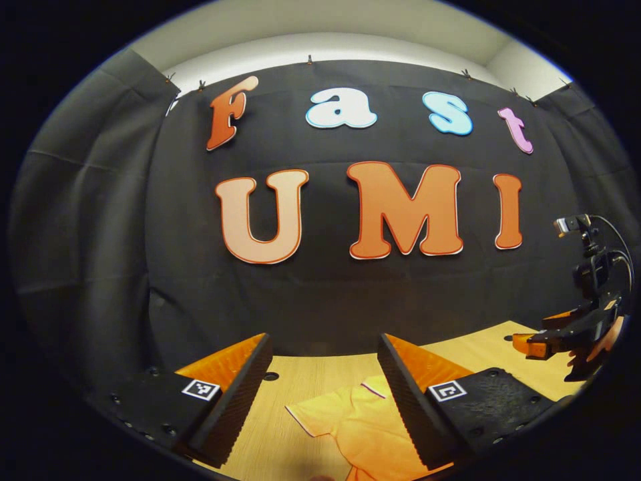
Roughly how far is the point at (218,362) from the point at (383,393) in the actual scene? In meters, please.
0.514 m
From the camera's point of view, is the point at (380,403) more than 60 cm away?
No
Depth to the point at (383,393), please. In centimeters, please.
39.3 cm
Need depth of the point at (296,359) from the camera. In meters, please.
0.635 m
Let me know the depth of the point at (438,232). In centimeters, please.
59.2 cm
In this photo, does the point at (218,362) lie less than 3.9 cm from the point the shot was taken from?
No
